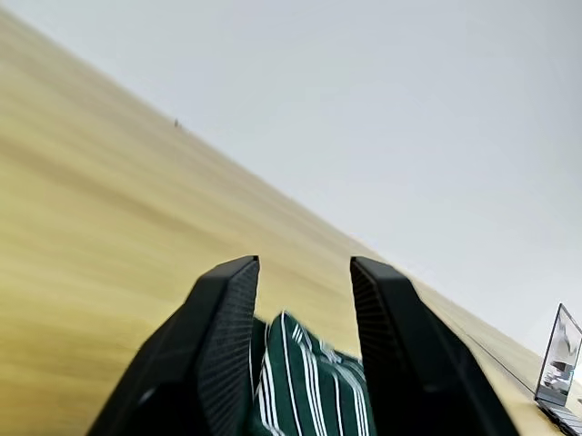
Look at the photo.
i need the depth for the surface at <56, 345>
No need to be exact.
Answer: 134 mm
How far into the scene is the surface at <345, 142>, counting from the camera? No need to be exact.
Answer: 603 mm
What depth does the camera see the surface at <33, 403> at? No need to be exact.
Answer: 110 mm
